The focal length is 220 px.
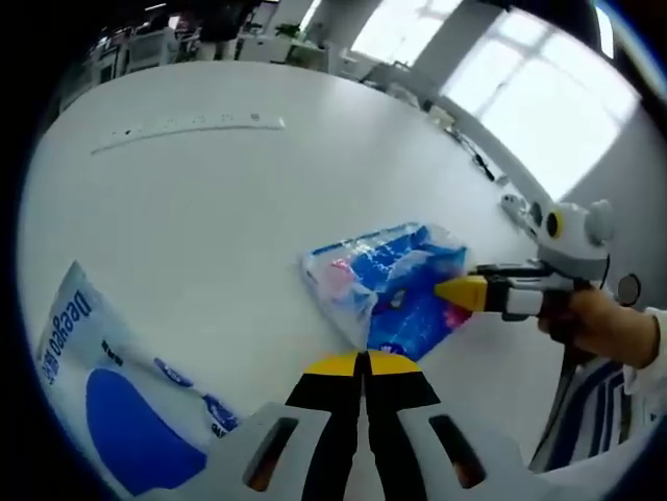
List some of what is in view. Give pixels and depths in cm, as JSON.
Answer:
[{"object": "white bench", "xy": [229, 199], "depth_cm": 15.9}]

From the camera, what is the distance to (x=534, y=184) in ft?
4.72

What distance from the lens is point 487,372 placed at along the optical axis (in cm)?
17.8

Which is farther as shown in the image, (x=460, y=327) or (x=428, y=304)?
(x=460, y=327)

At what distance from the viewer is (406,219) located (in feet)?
0.83

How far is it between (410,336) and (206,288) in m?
0.14

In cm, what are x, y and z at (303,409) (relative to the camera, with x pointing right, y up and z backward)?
(-1.7, -4.9, -5.9)

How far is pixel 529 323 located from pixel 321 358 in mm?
354

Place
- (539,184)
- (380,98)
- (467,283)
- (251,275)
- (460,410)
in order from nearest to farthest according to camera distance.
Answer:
(460,410)
(251,275)
(467,283)
(380,98)
(539,184)

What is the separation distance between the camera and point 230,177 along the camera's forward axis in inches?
6.74

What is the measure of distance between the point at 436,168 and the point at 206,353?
1.598 ft

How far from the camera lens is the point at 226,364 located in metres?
0.10

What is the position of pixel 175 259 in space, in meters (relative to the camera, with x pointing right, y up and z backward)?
(-0.122, -0.001, -0.113)

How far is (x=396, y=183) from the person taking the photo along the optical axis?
294mm

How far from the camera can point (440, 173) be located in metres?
0.42

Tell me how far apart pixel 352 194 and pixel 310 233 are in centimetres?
8.1

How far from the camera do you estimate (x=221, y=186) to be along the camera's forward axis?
16.2cm

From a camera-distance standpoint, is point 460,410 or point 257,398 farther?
point 257,398
